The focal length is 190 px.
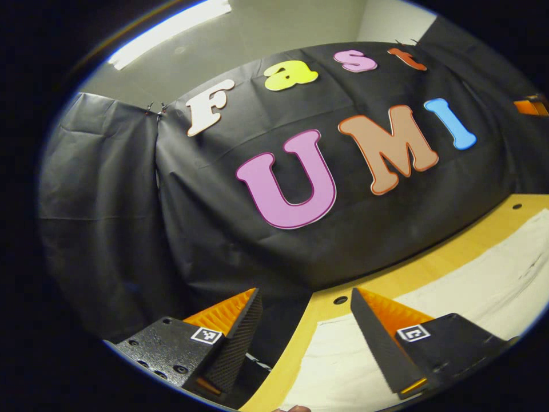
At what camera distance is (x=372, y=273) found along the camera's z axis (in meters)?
0.574

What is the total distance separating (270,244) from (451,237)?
27.60 inches

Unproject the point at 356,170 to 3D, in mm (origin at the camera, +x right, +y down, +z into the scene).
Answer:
(245, -124, 505)

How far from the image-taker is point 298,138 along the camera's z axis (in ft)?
1.810

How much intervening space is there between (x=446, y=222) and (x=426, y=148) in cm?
31.5

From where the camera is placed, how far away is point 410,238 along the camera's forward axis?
0.485 m

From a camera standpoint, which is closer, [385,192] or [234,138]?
[385,192]

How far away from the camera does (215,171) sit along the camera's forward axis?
633mm

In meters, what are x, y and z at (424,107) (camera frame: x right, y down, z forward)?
(0.570, -0.470, 0.445)

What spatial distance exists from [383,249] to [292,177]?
41.1 cm

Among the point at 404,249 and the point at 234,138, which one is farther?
the point at 234,138

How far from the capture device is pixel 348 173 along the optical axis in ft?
1.680

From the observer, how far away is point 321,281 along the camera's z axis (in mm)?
620

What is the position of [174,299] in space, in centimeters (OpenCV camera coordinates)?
(-40.1, 38.9, 53.7)

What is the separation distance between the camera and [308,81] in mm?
574

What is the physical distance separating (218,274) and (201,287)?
104mm

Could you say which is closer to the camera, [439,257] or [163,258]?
[439,257]

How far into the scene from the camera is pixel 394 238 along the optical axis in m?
0.501

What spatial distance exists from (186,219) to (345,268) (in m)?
0.613

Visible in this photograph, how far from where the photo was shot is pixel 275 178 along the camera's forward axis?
0.581 meters

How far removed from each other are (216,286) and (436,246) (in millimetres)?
868
